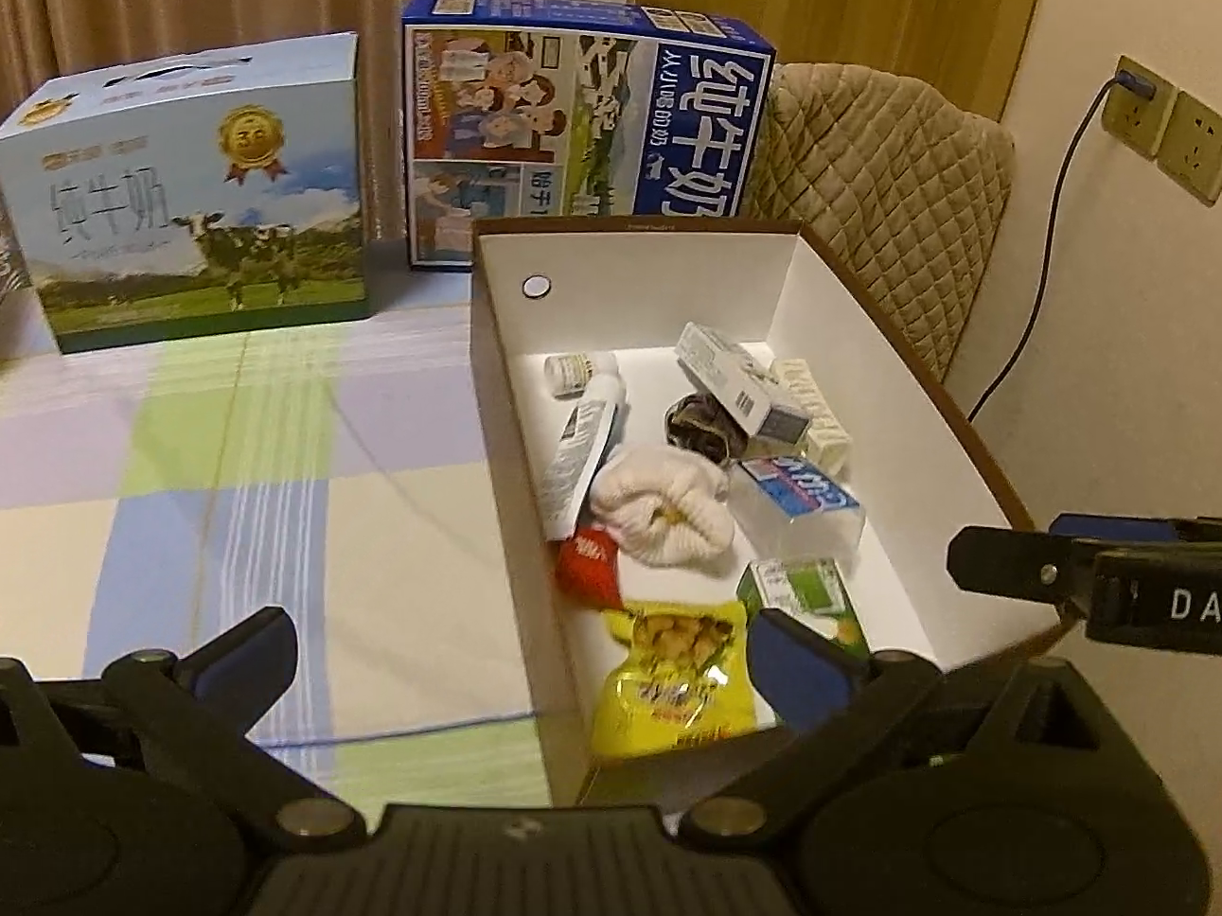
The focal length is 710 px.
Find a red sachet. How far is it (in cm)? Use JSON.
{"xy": [587, 566], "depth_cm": 37.0}
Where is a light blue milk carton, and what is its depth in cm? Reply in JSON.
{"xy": [192, 195], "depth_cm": 43.4}
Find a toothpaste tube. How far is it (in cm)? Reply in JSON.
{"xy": [585, 446], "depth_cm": 42.9}
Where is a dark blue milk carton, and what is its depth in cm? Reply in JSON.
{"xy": [590, 129], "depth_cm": 50.2}
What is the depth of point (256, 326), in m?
0.528
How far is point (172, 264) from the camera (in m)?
0.468
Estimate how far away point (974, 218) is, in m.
0.673
